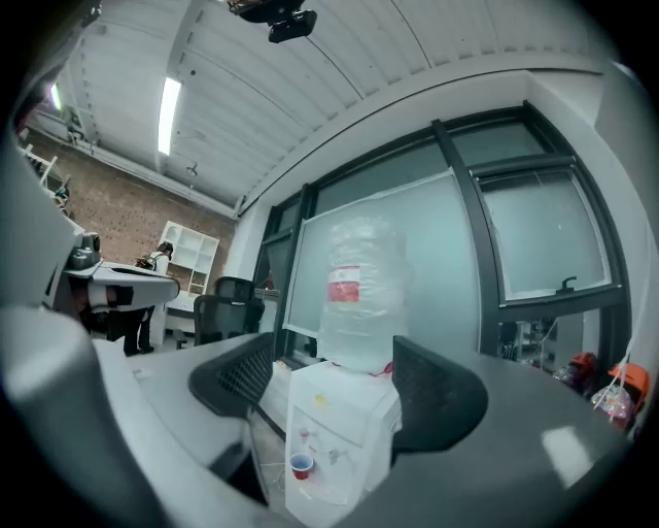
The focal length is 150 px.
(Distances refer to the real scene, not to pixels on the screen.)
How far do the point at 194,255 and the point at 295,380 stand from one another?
9.925ft

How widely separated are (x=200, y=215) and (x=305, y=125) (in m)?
2.627

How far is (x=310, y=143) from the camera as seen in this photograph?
1.560 m

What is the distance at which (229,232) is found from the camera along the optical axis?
289.0 centimetres

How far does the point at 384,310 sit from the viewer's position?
370mm

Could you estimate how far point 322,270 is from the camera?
4.747 ft

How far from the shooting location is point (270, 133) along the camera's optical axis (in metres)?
1.512

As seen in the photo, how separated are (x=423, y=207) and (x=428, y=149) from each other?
732mm

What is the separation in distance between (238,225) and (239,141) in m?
1.762

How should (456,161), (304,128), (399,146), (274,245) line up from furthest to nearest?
1. (274,245)
2. (304,128)
3. (399,146)
4. (456,161)

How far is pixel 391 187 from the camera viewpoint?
1300 millimetres

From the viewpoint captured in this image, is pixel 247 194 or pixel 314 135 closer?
pixel 314 135

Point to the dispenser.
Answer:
(345, 411)

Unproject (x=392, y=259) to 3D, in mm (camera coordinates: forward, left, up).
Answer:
(405, -163, 3)

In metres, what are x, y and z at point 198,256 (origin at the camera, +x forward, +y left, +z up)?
(2.280, 2.415, 0.075)

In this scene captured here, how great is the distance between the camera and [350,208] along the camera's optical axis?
56.37 inches

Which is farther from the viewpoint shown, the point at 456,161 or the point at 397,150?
the point at 397,150

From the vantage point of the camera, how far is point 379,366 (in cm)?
36.9
